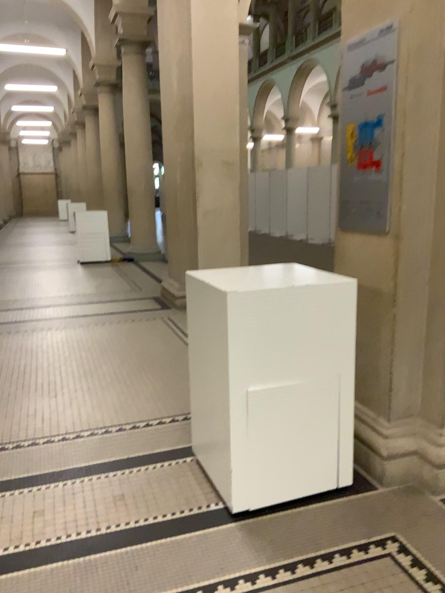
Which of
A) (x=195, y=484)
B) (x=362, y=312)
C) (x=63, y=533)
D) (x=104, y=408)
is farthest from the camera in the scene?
(x=104, y=408)

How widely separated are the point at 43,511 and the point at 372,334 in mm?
1759

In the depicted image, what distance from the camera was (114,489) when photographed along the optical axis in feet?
8.11

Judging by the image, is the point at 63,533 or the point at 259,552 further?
the point at 63,533

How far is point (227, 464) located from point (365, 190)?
1.43m

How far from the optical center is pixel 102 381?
386 centimetres

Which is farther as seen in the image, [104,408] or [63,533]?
[104,408]

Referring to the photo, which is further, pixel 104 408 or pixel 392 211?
pixel 104 408

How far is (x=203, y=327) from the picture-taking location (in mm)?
2334

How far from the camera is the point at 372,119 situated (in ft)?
7.99

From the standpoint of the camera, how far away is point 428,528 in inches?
84.0

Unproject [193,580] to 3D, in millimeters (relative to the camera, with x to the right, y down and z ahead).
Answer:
(-105, 1025, 1884)

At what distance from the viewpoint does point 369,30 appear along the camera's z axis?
2408 millimetres

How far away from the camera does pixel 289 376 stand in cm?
222

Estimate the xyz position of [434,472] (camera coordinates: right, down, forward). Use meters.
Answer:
(0.97, 0.81, 2.39)

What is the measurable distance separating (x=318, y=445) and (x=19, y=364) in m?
2.81

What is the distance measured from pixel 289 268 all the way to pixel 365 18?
125cm

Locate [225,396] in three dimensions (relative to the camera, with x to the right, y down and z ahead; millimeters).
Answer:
(12, 420, 2203)

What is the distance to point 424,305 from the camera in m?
2.42

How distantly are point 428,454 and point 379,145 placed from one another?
144 cm

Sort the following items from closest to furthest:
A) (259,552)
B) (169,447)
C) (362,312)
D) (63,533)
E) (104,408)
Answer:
1. (259,552)
2. (63,533)
3. (362,312)
4. (169,447)
5. (104,408)

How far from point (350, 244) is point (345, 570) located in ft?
4.94

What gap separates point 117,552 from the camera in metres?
2.04
